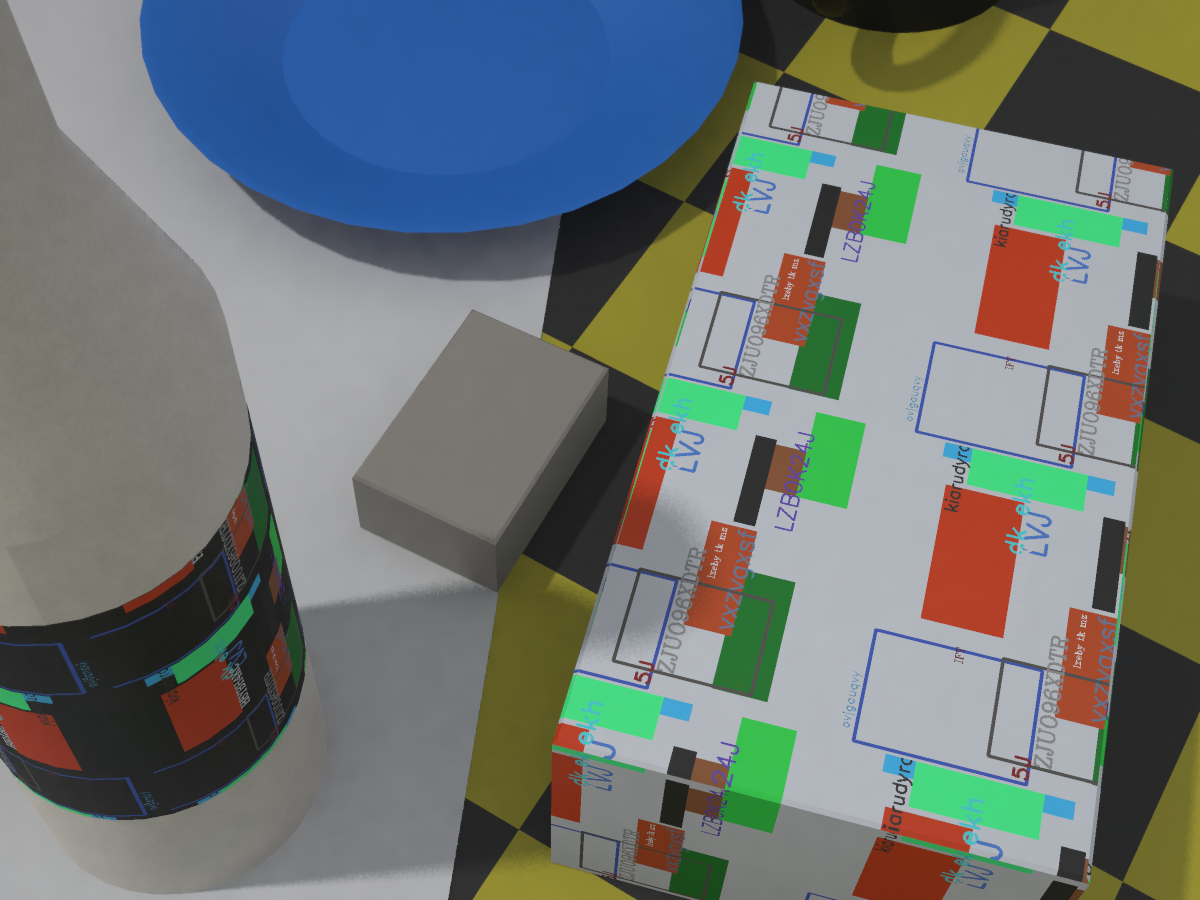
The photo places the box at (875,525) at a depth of 332 millimetres.
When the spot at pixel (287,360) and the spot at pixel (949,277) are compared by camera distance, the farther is the spot at pixel (287,360).
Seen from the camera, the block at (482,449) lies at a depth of 383 millimetres.
